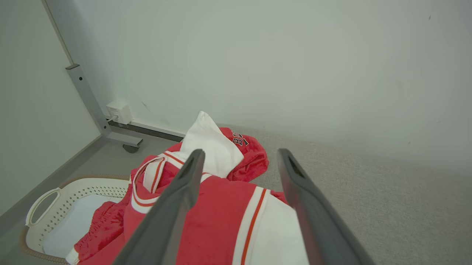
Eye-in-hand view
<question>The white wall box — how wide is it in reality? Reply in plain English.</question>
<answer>My estimate is 0.098 m.</answer>
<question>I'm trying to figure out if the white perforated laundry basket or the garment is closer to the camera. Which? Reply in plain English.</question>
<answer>Should be the garment.</answer>
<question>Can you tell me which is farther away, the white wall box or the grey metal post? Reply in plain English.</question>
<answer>The white wall box is farther.</answer>
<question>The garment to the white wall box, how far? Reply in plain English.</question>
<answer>Around 0.828 m.</answer>
